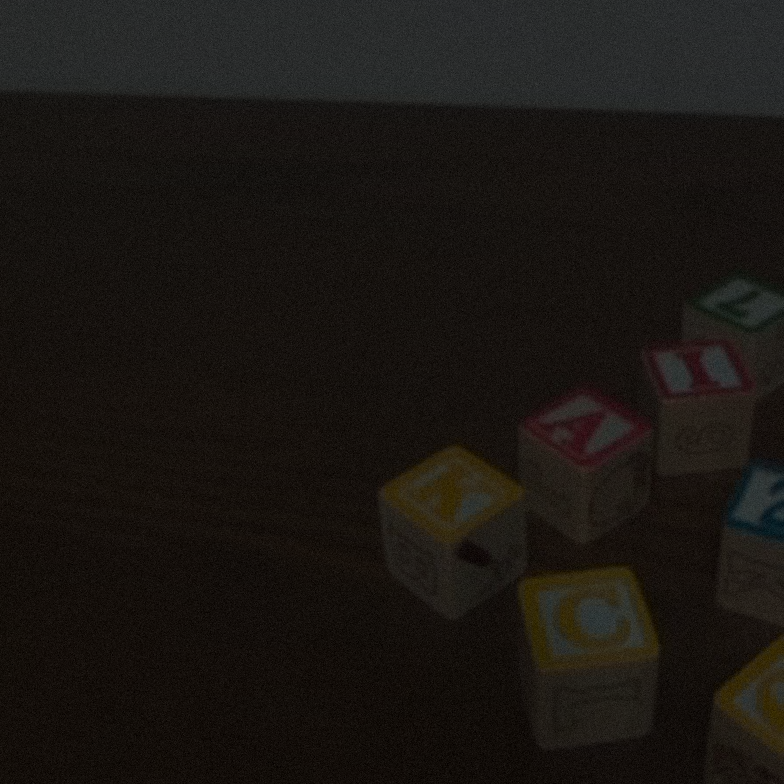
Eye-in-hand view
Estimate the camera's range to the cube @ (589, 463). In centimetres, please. 32.2cm
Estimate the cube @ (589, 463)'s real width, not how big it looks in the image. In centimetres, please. 3.9cm
